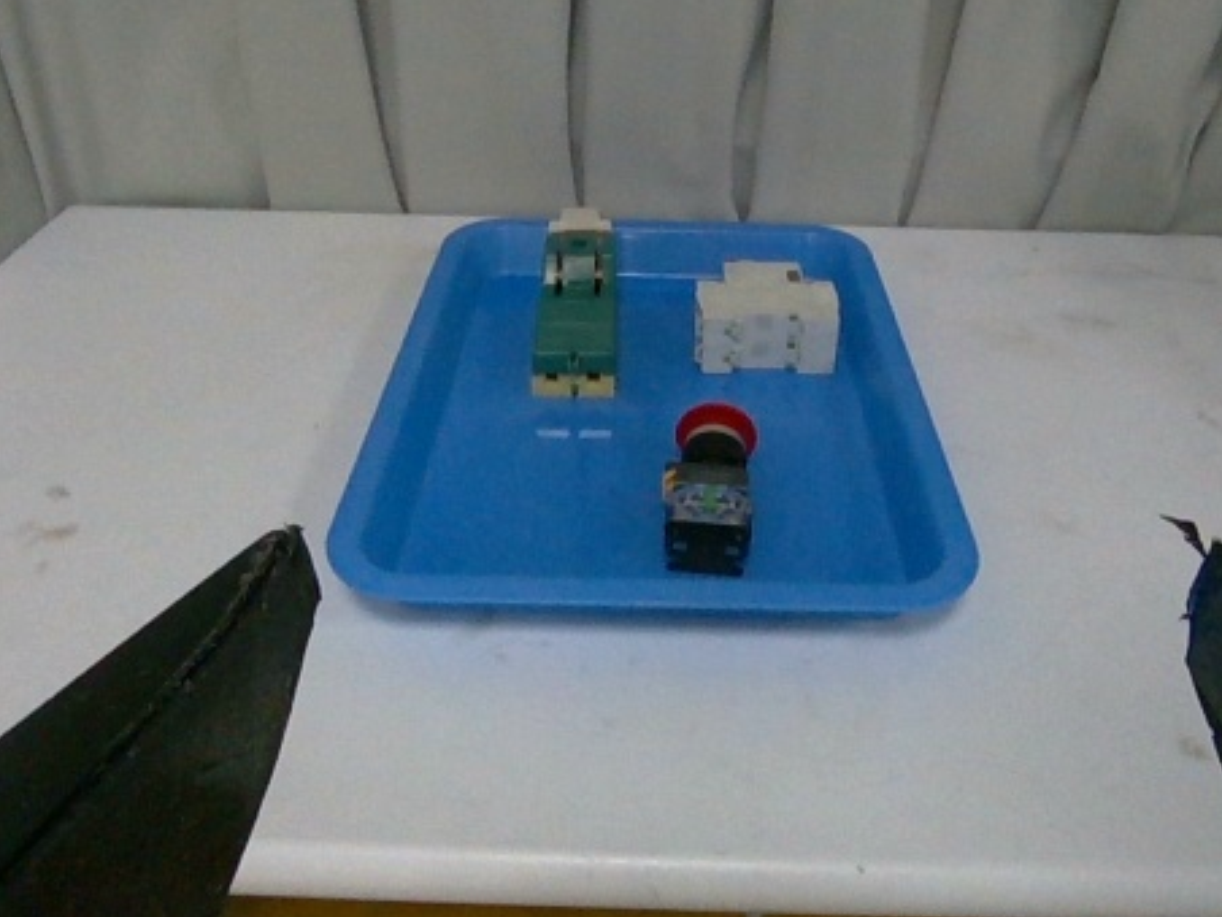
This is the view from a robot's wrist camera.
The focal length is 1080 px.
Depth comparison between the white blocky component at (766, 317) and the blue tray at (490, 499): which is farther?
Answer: the white blocky component
